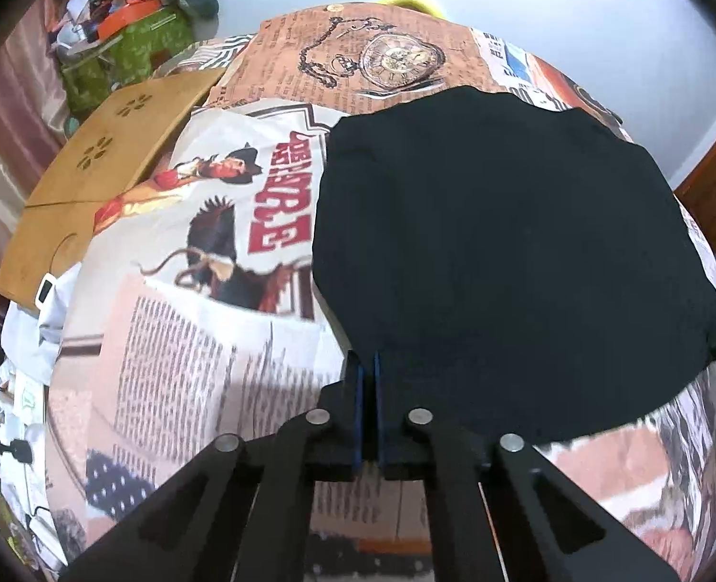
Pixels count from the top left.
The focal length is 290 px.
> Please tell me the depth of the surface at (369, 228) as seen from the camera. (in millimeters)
approx. 153 mm
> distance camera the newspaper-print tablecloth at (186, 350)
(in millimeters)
approx. 127 mm
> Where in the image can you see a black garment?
(500, 245)
